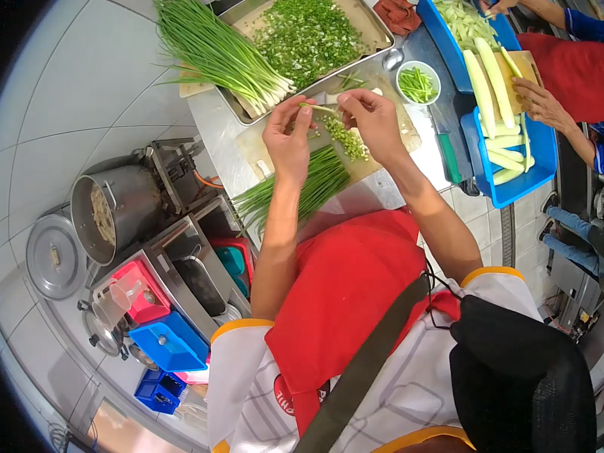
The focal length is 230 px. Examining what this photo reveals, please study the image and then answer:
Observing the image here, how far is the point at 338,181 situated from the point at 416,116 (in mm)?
232

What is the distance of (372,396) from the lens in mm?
153

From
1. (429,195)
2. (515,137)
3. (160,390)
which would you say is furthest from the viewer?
(160,390)

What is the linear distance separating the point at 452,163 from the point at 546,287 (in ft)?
9.255

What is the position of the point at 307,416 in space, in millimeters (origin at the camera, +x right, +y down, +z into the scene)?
(-2, 170, 157)

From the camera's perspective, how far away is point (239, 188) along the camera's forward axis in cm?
52.1

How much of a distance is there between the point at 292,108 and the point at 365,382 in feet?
1.148

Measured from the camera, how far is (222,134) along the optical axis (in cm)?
48.0

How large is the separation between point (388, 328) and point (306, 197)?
1.050 ft

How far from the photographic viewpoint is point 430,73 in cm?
34.8

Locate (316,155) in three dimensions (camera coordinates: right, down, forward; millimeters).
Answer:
(27, -143, 451)

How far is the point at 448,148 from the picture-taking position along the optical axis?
43.0 centimetres

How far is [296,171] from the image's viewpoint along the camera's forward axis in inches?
12.60

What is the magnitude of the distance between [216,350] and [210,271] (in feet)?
2.293

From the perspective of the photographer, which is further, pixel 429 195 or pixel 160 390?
pixel 160 390

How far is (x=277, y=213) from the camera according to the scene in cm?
34.4

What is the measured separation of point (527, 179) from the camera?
0.398m

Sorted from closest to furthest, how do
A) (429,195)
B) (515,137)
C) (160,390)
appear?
1. (429,195)
2. (515,137)
3. (160,390)

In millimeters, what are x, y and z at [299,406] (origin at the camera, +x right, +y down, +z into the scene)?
(-9, 164, 167)

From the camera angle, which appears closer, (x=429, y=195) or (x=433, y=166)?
(x=429, y=195)

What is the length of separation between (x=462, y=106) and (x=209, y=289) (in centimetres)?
112.9

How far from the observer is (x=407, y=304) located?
276 mm
